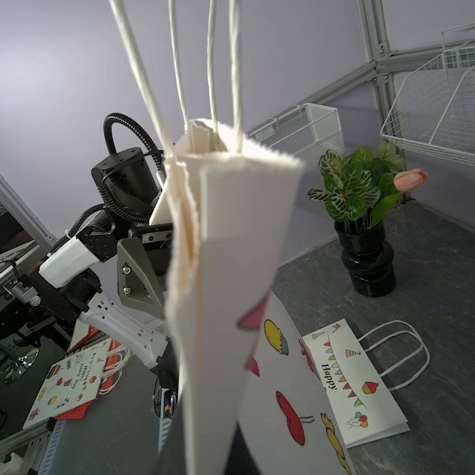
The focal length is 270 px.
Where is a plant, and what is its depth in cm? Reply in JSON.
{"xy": [359, 196], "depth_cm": 48.9}
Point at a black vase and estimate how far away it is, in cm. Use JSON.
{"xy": [367, 249], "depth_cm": 56.3}
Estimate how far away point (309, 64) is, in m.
0.67
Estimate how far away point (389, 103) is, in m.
0.70
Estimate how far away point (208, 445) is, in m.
0.06
